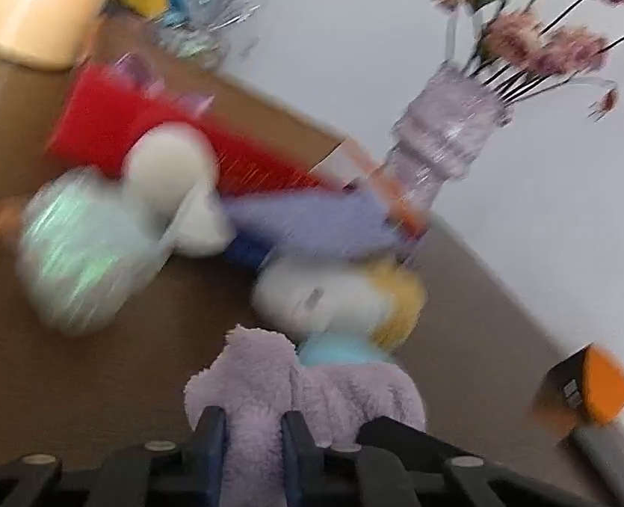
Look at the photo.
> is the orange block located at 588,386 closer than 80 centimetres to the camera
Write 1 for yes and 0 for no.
1
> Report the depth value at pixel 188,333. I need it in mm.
291 millimetres
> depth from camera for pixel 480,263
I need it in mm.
933 millimetres
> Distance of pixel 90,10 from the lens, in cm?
52 centimetres
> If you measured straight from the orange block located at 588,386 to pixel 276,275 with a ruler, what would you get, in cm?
50 centimetres
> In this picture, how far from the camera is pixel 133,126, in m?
0.38 metres
